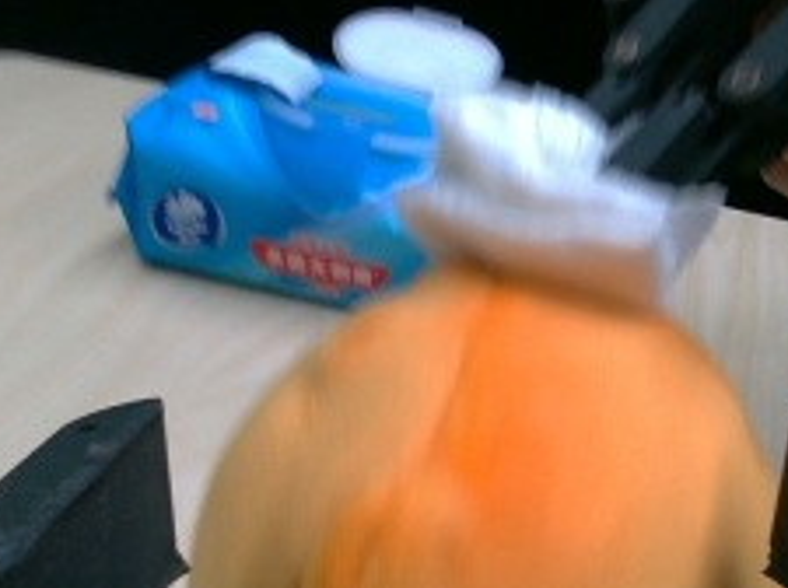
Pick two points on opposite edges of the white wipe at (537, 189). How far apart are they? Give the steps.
True size ≈ 4.6 cm
Opposite edges: (440, 151), (691, 251)
Size in the image = √((691 - 440)² + (251 - 151)²) = 270 px
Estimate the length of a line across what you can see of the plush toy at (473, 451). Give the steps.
True size ≈ 9.0 cm
Opposite edges: (229, 451), (761, 451)
Size in the image = 761 - 229 = 532 px
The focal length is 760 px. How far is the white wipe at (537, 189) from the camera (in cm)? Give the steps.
Depth = focal length × true size / size in the image = 760 × 4.6 / 270 = 12.9 cm
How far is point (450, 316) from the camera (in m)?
0.121
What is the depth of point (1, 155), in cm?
43.4
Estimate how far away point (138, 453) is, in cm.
8.6
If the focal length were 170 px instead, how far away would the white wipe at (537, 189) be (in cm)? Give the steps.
Depth = focal length × true size / size in the image = 170 × 4.6 / 270 = 2.9 cm
